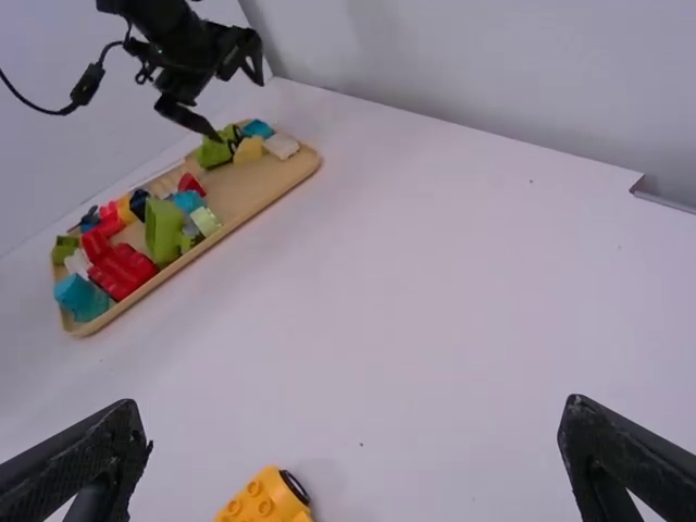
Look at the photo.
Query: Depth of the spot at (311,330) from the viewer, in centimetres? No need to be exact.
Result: 38 centimetres
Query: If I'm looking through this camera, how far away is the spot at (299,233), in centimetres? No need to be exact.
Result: 48 centimetres
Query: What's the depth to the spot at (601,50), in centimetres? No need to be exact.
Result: 36 centimetres
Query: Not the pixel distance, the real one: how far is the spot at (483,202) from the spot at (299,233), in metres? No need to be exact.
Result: 0.20 metres
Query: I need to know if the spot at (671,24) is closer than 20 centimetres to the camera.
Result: nope
